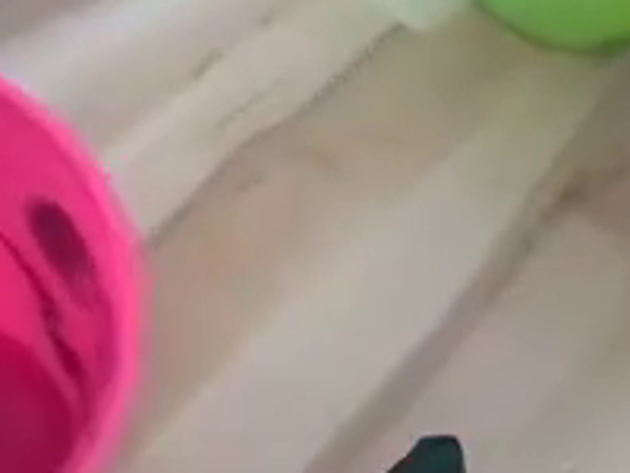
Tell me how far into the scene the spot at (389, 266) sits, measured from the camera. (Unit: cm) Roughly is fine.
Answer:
around 39 centimetres
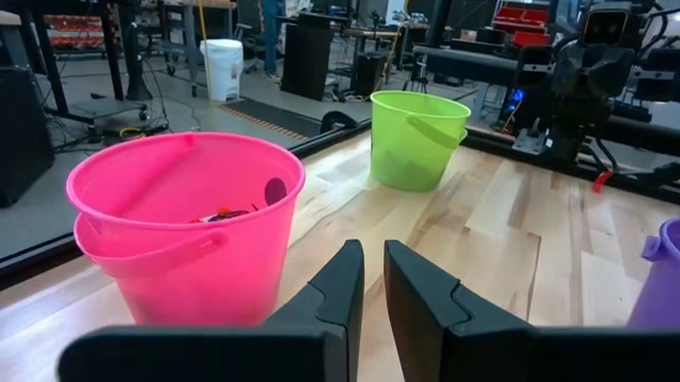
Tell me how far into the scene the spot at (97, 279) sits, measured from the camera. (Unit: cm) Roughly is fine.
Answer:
around 28 centimetres
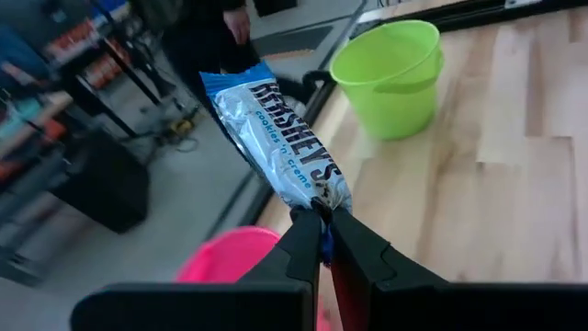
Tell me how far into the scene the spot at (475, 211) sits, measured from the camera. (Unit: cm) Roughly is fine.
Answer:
around 32 centimetres
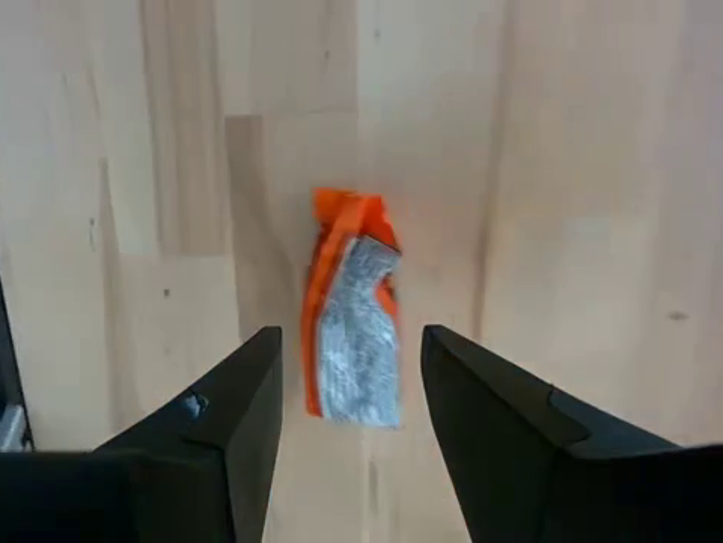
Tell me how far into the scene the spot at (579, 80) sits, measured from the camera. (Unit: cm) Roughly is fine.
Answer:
around 15 centimetres
